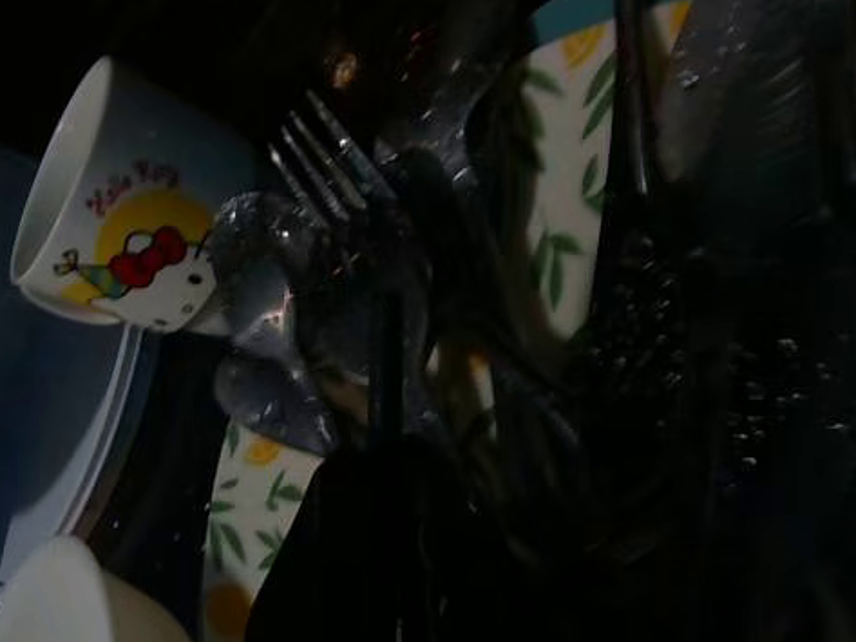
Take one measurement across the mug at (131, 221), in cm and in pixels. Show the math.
Actual size ~ 8.2 cm
Edge pixels: (110, 322), (161, 89)
Size in the image = sqrt((161 - 110)**2 + (322 - 89)**2) = 239 px
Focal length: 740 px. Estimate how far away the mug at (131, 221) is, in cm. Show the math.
Distance from the camera = focal length * actual size / size in the image = 740 * 8.2 / 239 = 25.4 cm
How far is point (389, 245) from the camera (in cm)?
14.1
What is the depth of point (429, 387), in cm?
12.7
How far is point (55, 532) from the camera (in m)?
0.339
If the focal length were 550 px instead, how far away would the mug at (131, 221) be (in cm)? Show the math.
Distance from the camera = focal length * actual size / size in the image = 550 * 8.2 / 239 = 18.9 cm
